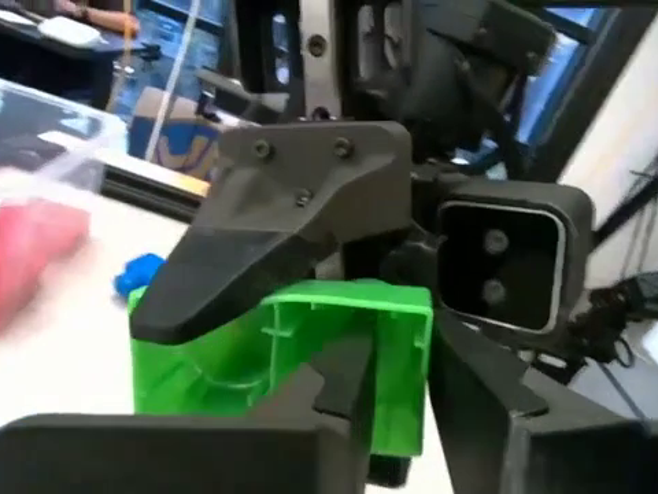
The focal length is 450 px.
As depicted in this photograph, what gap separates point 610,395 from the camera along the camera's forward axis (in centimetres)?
236.9

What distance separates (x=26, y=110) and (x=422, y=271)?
21.08 inches

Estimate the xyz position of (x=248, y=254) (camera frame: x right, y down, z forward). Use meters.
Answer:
(-0.017, 0.002, 0.098)

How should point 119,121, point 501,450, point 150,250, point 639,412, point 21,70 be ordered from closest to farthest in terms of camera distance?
point 501,450 < point 119,121 < point 150,250 < point 21,70 < point 639,412

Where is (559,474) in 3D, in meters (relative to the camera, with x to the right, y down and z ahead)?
(0.024, 0.024, 0.045)

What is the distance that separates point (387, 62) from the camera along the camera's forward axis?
14.6cm

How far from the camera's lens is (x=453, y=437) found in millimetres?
79

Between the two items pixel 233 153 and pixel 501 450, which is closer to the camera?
pixel 501 450

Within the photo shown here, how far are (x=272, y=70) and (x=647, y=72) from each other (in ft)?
12.704

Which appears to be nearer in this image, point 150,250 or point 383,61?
point 383,61

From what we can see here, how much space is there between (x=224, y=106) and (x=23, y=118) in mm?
528

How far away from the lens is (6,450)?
3.6cm

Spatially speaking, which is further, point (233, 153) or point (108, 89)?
point (108, 89)

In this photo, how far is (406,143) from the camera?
121 millimetres

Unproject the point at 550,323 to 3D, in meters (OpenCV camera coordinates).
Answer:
(0.074, 0.026, 0.145)

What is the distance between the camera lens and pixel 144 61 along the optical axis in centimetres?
230.9

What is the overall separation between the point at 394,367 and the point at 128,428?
6.9 centimetres

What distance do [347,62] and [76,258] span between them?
0.481 metres

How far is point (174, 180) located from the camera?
75.7 cm

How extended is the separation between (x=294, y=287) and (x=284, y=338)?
0.011 m

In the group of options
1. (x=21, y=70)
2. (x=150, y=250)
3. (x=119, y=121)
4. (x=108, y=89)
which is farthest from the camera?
(x=108, y=89)

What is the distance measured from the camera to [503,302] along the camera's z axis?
151 mm

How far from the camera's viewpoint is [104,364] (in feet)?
1.324
